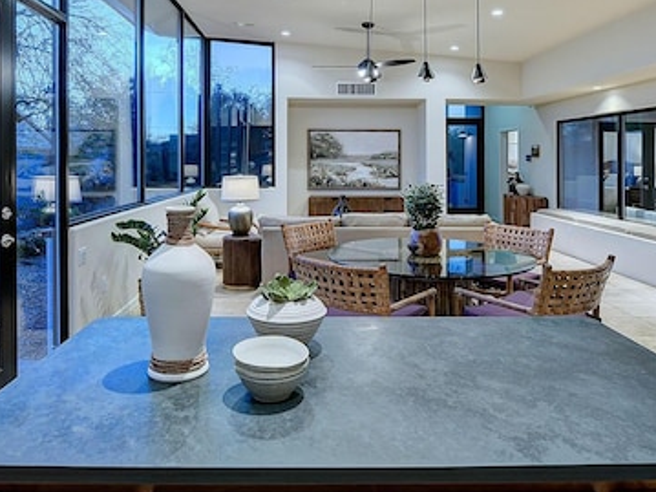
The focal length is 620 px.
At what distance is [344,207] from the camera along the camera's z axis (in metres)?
9.70

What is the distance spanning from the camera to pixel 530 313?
3.29 meters

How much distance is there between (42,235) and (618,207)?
7.62 m

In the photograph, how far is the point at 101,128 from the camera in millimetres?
5175

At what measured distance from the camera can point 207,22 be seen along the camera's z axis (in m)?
8.56

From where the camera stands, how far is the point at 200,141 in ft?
30.3

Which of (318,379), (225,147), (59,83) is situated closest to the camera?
(318,379)

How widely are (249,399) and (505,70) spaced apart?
10.0 metres

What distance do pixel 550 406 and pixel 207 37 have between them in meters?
8.96

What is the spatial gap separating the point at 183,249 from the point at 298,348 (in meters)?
0.34

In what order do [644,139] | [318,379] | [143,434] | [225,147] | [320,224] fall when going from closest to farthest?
1. [143,434]
2. [318,379]
3. [320,224]
4. [644,139]
5. [225,147]

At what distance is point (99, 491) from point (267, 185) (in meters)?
8.88

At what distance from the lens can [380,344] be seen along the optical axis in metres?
1.76

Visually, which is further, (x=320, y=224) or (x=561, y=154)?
(x=561, y=154)

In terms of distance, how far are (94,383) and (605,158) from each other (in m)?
9.05

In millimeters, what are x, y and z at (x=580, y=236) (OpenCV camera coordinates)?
(3598, -136, 8924)

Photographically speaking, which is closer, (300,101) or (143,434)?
(143,434)

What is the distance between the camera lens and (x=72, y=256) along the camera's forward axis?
420 centimetres

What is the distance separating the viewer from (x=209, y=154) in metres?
9.42

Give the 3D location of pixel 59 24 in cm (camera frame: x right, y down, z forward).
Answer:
(-183, -150, 412)

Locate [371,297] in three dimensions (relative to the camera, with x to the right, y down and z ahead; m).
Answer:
(0.21, 0.25, 3.04)

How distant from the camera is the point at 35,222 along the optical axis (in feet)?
12.6

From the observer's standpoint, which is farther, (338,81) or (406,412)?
(338,81)
